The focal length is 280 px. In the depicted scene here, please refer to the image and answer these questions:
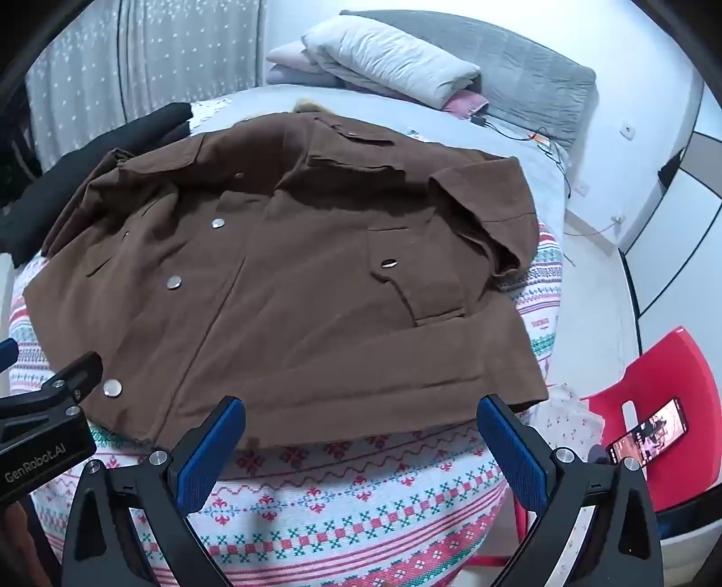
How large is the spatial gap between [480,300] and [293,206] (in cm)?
22.0

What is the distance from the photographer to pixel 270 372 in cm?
18.3

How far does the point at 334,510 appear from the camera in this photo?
0.141 m

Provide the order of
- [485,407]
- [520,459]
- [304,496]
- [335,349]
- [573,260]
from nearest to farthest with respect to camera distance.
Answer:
[520,459] → [485,407] → [304,496] → [335,349] → [573,260]

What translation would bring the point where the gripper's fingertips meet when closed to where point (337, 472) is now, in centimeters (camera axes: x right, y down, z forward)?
(-1.7, 6.3, 2.9)

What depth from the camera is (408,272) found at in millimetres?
265

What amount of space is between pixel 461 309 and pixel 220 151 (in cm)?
30.7

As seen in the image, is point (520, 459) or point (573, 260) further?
point (573, 260)

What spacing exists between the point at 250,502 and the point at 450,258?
281 mm

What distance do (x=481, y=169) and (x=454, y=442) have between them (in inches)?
12.51

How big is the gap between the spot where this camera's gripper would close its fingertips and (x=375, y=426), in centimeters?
2.9

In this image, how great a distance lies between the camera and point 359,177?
0.281m

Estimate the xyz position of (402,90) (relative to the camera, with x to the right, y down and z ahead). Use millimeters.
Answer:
(200, -1093, 1025)

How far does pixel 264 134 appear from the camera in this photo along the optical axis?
0.801 feet

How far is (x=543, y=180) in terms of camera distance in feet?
2.061

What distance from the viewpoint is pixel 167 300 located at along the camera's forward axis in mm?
205

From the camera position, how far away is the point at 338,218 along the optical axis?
297 mm

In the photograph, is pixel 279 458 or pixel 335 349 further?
pixel 335 349

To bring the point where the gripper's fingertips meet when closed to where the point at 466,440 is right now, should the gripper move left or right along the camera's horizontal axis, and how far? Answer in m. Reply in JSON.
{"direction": "right", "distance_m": 0.077}

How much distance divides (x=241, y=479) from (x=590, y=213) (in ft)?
6.732

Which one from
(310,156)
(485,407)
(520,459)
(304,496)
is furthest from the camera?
(310,156)

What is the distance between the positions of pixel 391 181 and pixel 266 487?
1.027ft

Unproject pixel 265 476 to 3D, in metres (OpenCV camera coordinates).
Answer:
(-0.060, 0.101, 0.146)

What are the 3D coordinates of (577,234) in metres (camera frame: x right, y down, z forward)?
(1.353, -0.505, 1.305)

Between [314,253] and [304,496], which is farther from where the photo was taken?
[314,253]

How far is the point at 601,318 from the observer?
37.75 inches

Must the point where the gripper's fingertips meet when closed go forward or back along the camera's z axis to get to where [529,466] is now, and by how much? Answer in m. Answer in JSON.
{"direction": "back", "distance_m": 0.062}
